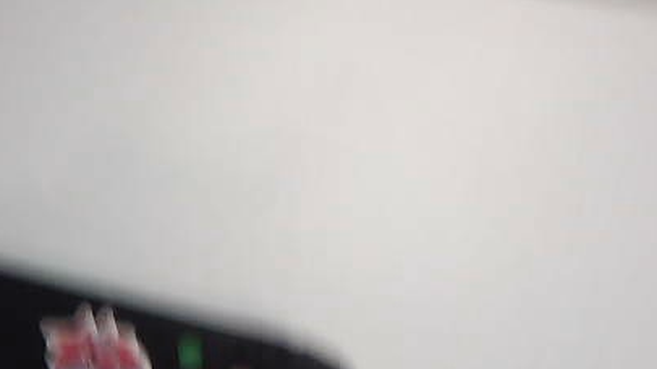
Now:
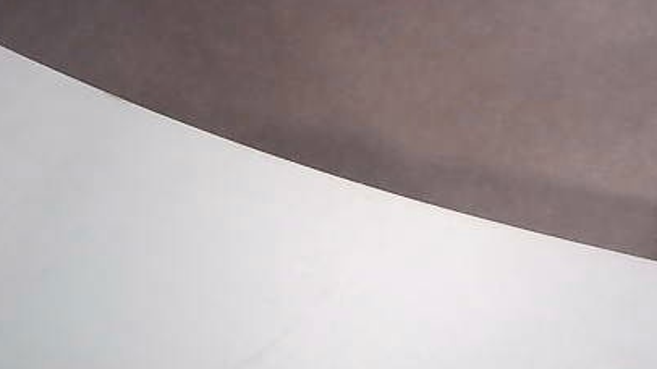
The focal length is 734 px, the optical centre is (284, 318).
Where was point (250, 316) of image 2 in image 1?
[256, 155]
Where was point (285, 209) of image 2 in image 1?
[281, 19]
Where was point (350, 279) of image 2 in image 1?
[364, 97]
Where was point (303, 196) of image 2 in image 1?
[300, 0]
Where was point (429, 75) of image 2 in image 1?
out of view
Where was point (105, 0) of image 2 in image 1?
out of view
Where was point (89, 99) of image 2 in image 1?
out of view
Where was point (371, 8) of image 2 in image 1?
out of view
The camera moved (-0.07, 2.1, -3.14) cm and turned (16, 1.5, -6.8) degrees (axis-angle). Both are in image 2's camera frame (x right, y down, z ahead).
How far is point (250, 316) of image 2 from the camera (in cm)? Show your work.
In image 1: (256, 155)
Lens distortion: small
Without the rotation = (256, 155) rotated by (-16, -1.5, 6.8) degrees = (245, 359)
Disparity in y = 359 - 316 = 43 px
Pixels from centre = 359 - 318 = 41 px
Depth = (focal length * move down - pixels from centre * move ahead) / disparity = (734 * 2.1 - 41 * (-3.14)) / 43 = (1541.4 - (-128.74)) / 43 = 1670.14 / 43 = 38.8 cm
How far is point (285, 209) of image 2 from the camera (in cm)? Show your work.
In image 1: (281, 19)
Lens distortion: small
Without the rotation = (281, 19) rotated by (-16, -1.5, 6.8) degrees = (284, 239)
Disparity in y = 239 - 209 = 30 px
Pixels from centre = 239 - 318 = -79 px
Depth = (focal length * move down - pixels from centre * move ahead) / disparity = (734 * 2.1 - (-79) * (-3.14)) / 30 = (1541.4 - 248.06) / 30 = 1293.34 / 30 = 43.1 cm
